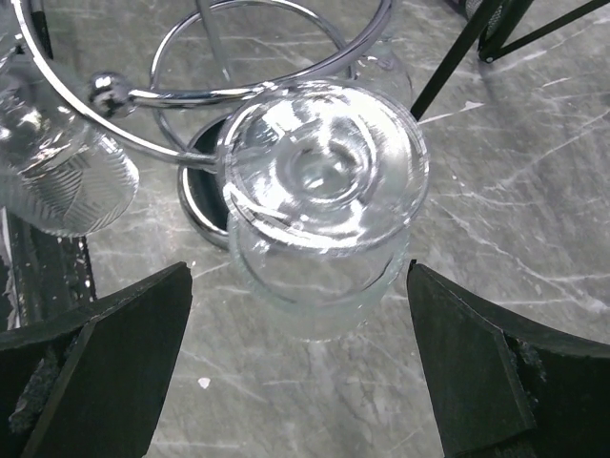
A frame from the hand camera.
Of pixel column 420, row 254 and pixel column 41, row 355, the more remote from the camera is pixel column 420, row 254.
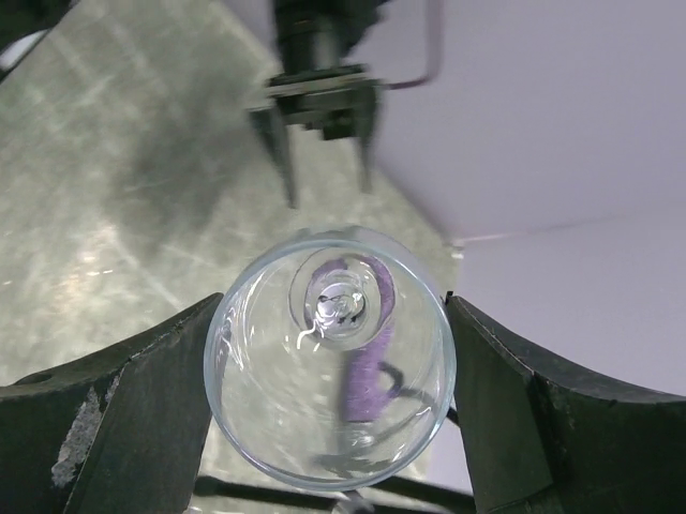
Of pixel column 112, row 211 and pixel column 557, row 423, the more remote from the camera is pixel column 112, row 211.
